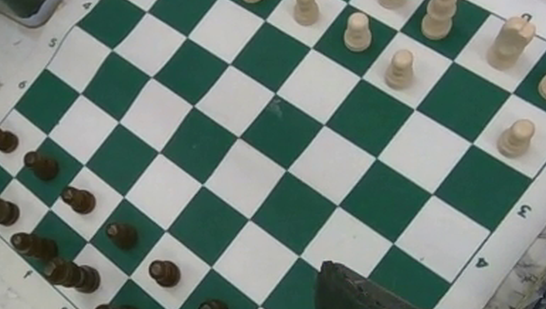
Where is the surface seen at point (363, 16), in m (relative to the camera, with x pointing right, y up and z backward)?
(0.050, 0.080, -0.380)

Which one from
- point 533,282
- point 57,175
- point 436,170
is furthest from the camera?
point 57,175

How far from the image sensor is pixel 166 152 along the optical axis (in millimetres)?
395

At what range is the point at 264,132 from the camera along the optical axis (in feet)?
1.286

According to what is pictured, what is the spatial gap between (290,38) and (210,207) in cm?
12.0

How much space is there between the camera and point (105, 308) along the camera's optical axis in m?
0.324

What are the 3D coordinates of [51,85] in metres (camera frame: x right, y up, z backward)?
(-0.156, 0.049, -0.419)

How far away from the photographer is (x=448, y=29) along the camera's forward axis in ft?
1.293

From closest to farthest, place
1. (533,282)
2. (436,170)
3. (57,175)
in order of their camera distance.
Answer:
(533,282), (436,170), (57,175)

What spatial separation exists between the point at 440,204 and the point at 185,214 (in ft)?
0.486

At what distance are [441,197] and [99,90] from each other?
8.94 inches

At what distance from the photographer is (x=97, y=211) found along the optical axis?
0.388 m

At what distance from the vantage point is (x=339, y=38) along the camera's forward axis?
1.334ft

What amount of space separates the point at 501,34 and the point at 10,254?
0.324 m

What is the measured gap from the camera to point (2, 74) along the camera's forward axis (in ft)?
1.406

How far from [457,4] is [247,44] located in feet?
0.419

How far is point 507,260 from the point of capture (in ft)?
1.170

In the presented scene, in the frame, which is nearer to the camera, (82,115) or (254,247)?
(254,247)

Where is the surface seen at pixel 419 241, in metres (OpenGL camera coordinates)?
(0.080, -0.050, -0.363)

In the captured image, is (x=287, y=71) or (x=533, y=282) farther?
(x=287, y=71)

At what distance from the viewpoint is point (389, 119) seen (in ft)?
1.270

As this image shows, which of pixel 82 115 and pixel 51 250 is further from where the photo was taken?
pixel 82 115

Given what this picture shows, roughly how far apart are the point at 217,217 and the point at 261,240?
3.1cm
